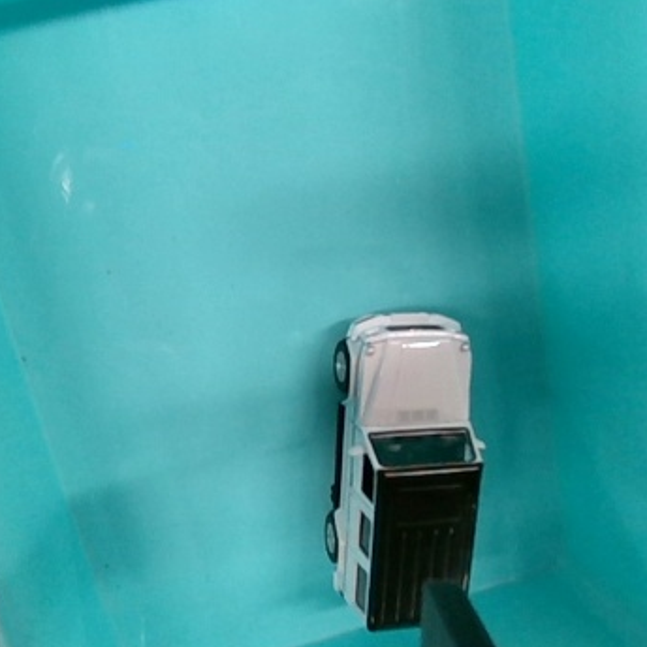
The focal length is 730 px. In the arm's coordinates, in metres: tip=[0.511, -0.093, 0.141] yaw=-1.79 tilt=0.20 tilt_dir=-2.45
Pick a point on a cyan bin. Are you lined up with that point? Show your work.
Cyan bin: pixel (128, 132)
Going straight down, the gripper lands at: (179, 396)
Gap right in the image: about -0.014 m
Gap up in the image: about 0.105 m
Image right, in the arm's axes = (cos(yaw), sin(yaw)) = (cos(-1.79), sin(-1.79)) = (-0.217, -0.976)
Image up, in the arm's axes = (-sin(yaw), cos(yaw)) = (0.976, -0.217)
Move = gap right * image right + gap up * image up = -0.014 * (-0.217, -0.976) + 0.105 * (0.976, -0.217) = (0.106, -0.009) m
Goal = tip + move = (0.511, -0.093) + (0.106, -0.009) = (0.617, -0.102) m
Distance to move = sqrt(0.106^2 + (-0.009)^2) = 0.106 m
Lined up (within 0.02 m)? 0.106 >= 0.02, so no
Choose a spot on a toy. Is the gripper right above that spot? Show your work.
Toy: pixel (407, 450)
Going straight down, the gripper lands at: (179, 396)
Gap right in the image: about 0.084 m
Gap up in the image: about -0.013 m
Image right, in the arm's axes = (cos(yaw), sin(yaw)) = (cos(-1.79), sin(-1.79)) = (-0.217, -0.976)
Image up, in the arm's axes = (-sin(yaw), cos(yaw)) = (0.976, -0.217)
Move = gap right * image right + gap up * image up = 0.084 * (-0.217, -0.976) + (-0.013) * (0.976, -0.217) = (-0.031, -0.079) m
Goal = tip + move = (0.511, -0.093) + (-0.031, -0.079) = (0.480, -0.172) m
Distance to move = sqrt((-0.031)^2 + (-0.079)^2) = 0.085 m
Lined up (within 0.02 m)? 0.085 >= 0.02, so no
